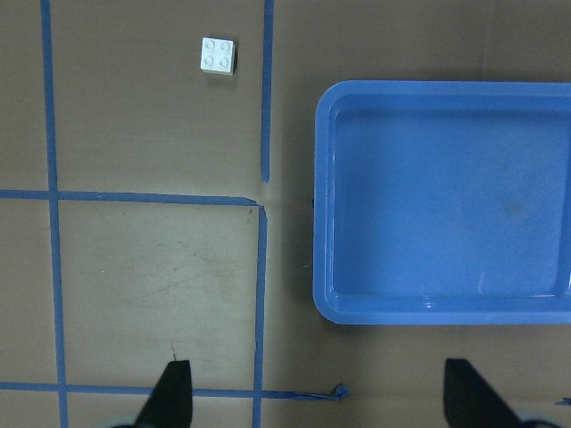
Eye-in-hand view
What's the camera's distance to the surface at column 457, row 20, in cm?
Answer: ~44.9 cm
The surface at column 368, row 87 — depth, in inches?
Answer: ~16.8 in
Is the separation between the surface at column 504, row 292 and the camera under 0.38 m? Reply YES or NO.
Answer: NO
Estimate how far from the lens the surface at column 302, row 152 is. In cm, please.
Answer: ~46.8 cm
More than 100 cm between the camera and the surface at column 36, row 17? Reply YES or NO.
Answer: NO
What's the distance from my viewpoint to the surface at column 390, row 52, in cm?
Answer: ~45.3 cm
